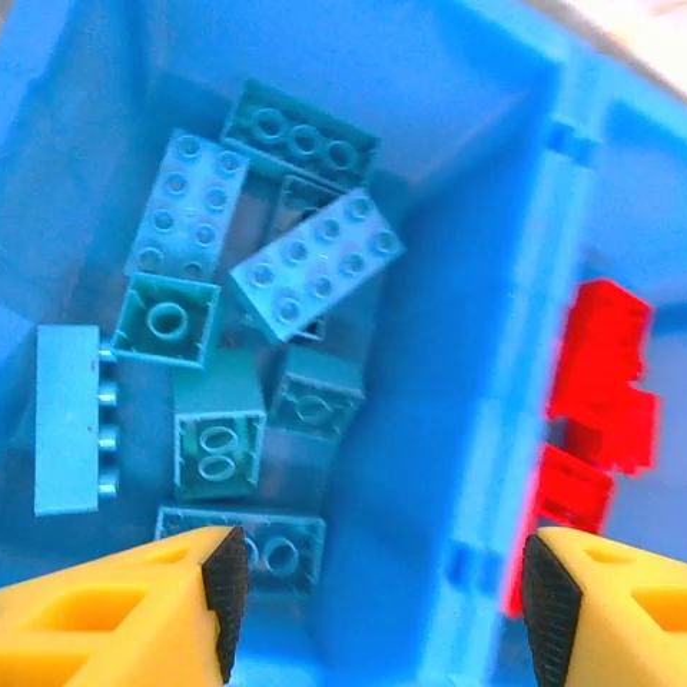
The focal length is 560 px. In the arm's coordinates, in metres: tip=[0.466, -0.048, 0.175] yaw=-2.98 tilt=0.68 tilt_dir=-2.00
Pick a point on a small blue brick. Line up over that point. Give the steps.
Small blue brick: at (195, 192)
Where the gripper would land: (243, 468)
Offset right in the picture ≈ -0.021 m
Offset up in the picture ≈ 0.108 m
Picture right, in the arm's axes = (cos(yaw), sin(yaw)) = (cos(-2.98), sin(-2.98)) = (-0.987, -0.161)
Picture up, in the arm's axes = (-sin(yaw), cos(yaw)) = (0.161, -0.987)
Move = offset right * picture right + offset up * picture up = -0.021 * (-0.987, -0.161) + 0.108 * (0.161, -0.987) = (0.038, -0.103) m
Target = tip + move = (0.466, -0.048) + (0.038, -0.103) = (0.504, -0.151) m
Distance to move = sqrt(0.038^2 + (-0.103)^2) = 0.110 m
Lined up before moving (within 0.02 m)? 0.110 >= 0.02, so no
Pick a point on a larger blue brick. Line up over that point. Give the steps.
Larger blue brick: at (285, 544)
Where the gripper would land: (243, 468)
Offset right in the picture ≈ 0.015 m
Offset up in the picture ≈ -0.030 m
Picture right, in the arm's axes = (cos(yaw), sin(yaw)) = (cos(-2.98), sin(-2.98)) = (-0.987, -0.161)
Picture up, in the arm's axes = (-sin(yaw), cos(yaw)) = (0.161, -0.987)
Move = offset right * picture right + offset up * picture up = 0.015 * (-0.987, -0.161) + (-0.030) * (0.161, -0.987) = (-0.020, 0.027) m
Target = tip + move = (0.466, -0.048) + (-0.020, 0.027) = (0.446, -0.021) m
Distance to move = sqrt((-0.020)^2 + 0.027^2) = 0.034 m
Lined up before moving (within 0.02 m)? 0.034 >= 0.02, so no
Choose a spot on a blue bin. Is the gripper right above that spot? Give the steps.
Blue bin: at (538, 171)
Where the gripper would land: (243, 468)
Offset right in the picture ≈ 0.072 m
Offset up in the picture ≈ 0.095 m
Picture right, in the arm's axes = (cos(yaw), sin(yaw)) = (cos(-2.98), sin(-2.98)) = (-0.987, -0.161)
Picture up, in the arm's axes = (-sin(yaw), cos(yaw)) = (0.161, -0.987)
Move = offset right * picture right + offset up * picture up = 0.072 * (-0.987, -0.161) + 0.095 * (0.161, -0.987) = (-0.056, -0.105) m
Target = tip + move = (0.466, -0.048) + (-0.056, -0.105) = (0.410, -0.153) m
Distance to move = sqrt((-0.056)^2 + (-0.105)^2) = 0.119 m
Lined up (within 0.02 m)? 0.119 >= 0.02, so no
